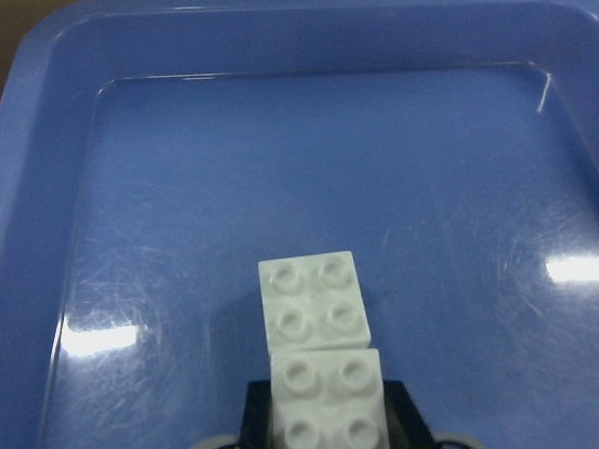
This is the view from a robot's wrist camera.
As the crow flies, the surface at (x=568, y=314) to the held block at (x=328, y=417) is 101 mm.
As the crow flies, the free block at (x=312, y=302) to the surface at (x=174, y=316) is 53 mm.
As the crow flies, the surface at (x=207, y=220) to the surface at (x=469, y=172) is 113 mm.
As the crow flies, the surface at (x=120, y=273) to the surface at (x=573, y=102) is 213 mm.
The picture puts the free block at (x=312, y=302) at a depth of 159 mm.
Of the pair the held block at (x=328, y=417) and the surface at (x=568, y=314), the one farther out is the surface at (x=568, y=314).
